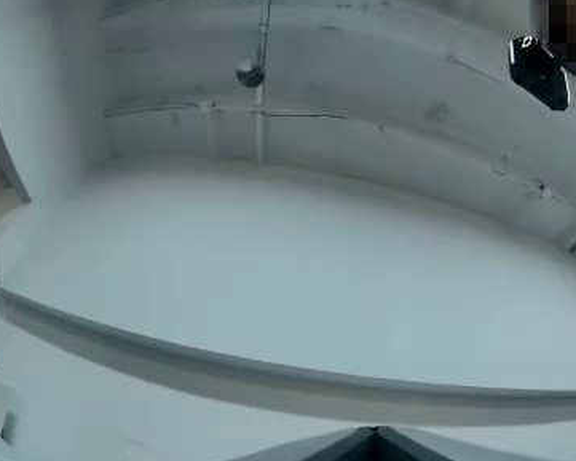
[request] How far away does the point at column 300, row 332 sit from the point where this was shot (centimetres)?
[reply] approx. 90.2 cm
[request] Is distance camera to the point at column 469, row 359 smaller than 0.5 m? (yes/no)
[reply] no
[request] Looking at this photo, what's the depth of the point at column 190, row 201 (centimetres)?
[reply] approx. 166.9 cm
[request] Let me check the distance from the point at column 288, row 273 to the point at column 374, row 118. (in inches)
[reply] approx. 52.3 in
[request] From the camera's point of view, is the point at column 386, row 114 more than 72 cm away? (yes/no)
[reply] yes
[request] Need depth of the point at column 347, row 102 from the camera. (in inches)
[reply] approx. 71.2 in
